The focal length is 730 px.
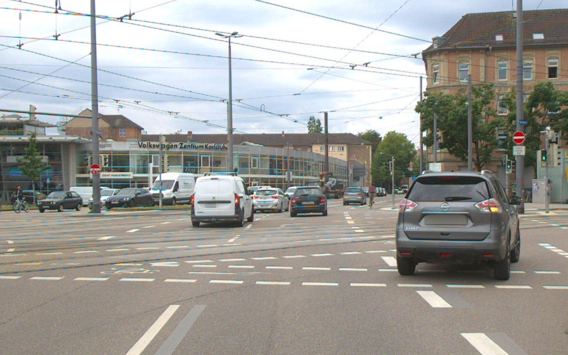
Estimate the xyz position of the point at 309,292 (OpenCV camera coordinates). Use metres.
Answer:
(0.35, 1.52, 10.06)

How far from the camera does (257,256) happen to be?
1443 centimetres

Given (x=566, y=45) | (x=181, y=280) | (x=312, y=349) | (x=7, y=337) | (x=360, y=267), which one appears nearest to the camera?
(x=312, y=349)

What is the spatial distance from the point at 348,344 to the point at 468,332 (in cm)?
143

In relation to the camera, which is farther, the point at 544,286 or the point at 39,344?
the point at 544,286

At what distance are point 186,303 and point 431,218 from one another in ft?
13.1

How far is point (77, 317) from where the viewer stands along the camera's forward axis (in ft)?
26.7

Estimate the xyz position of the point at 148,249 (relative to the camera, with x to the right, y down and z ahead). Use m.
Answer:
(-2.96, 1.51, 16.17)

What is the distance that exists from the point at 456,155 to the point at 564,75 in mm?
15014

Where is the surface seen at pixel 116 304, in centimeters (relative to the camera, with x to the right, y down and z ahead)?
(-203, 147, 897)

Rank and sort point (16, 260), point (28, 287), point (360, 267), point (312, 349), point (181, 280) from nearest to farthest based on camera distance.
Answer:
point (312, 349) < point (28, 287) < point (181, 280) < point (360, 267) < point (16, 260)

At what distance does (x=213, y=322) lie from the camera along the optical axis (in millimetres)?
7970

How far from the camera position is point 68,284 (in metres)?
10.7

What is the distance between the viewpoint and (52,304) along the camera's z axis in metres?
8.97

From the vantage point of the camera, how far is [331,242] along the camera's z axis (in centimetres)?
1794

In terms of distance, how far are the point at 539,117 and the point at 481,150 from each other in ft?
25.3

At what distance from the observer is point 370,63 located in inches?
1019

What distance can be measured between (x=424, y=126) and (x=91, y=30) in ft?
117

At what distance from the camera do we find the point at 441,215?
35.7 ft

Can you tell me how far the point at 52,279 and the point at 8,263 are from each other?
2579 millimetres

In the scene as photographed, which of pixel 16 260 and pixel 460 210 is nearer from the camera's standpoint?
pixel 460 210

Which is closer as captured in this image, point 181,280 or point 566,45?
point 181,280

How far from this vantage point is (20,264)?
13.1 m
